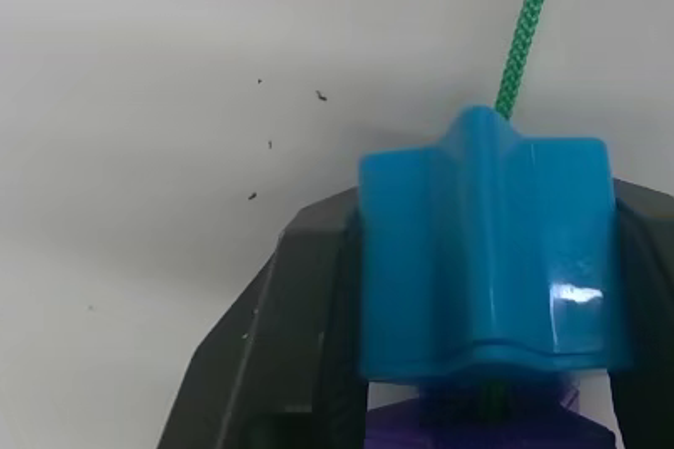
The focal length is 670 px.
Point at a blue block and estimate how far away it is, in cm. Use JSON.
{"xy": [492, 277], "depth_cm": 7.0}
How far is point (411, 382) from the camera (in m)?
0.078
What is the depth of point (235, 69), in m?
0.116
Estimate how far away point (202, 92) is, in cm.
11.7
